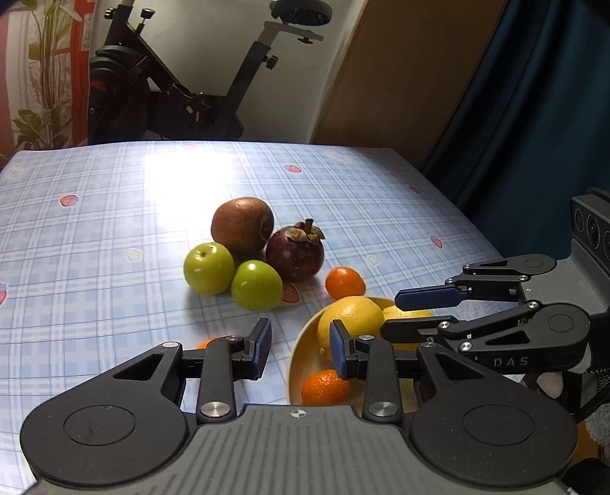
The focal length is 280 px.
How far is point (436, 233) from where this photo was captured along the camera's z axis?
0.44 metres

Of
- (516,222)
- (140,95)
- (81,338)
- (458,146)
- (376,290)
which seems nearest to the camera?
(81,338)

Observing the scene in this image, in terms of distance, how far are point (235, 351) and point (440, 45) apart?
2.311 ft

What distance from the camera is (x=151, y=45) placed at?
75.0cm

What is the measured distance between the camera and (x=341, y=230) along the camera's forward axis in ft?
1.20

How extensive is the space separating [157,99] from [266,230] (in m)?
0.92

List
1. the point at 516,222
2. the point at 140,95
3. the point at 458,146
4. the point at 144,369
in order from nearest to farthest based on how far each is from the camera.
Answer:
the point at 144,369, the point at 516,222, the point at 458,146, the point at 140,95

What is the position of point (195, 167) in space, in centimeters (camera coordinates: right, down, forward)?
(-15.5, -13.1, 37.0)

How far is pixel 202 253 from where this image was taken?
0.750 ft

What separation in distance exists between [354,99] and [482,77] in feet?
1.07

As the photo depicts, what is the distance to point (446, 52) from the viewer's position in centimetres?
45.3

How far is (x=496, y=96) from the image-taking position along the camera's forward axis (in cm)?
46.6

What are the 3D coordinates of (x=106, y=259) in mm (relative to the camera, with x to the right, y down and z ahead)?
(-193, 0, 229)

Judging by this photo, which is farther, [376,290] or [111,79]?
[111,79]

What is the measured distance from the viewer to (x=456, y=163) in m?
0.62

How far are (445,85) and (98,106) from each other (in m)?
1.14

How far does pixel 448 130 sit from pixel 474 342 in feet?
2.17

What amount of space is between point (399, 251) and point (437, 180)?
1.424ft

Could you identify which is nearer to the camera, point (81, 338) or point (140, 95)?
point (81, 338)

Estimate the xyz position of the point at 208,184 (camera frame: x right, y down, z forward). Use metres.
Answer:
(-0.125, -0.098, 0.351)

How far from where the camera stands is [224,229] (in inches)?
9.91

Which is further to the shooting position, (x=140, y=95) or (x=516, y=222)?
(x=140, y=95)

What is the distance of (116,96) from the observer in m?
0.73
